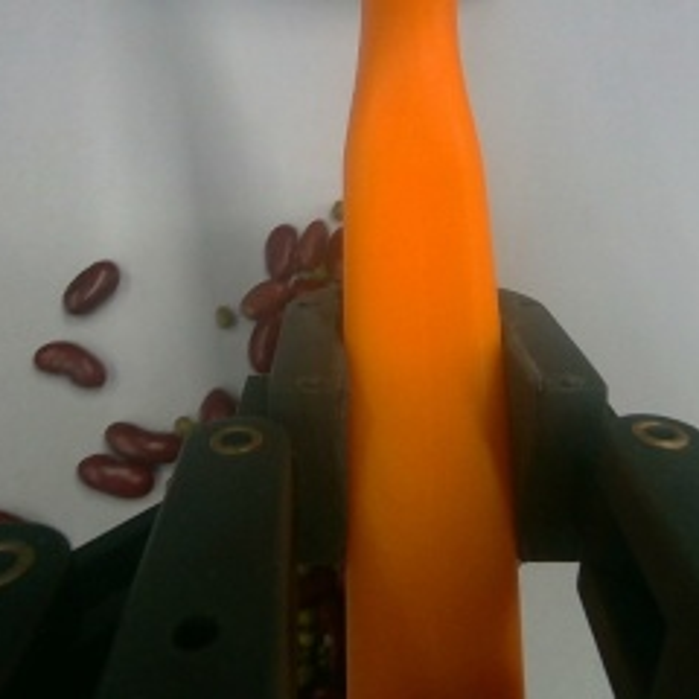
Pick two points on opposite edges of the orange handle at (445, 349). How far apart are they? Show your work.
Actual size ≈ 2.0 cm
Edges: (348, 350), (499, 349)
Apparent size = sqrt((499 - 348)^2 + (350 - 349)^2) = 151 px
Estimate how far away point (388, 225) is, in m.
0.081
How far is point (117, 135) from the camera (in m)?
0.159
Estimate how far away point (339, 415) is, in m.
0.074
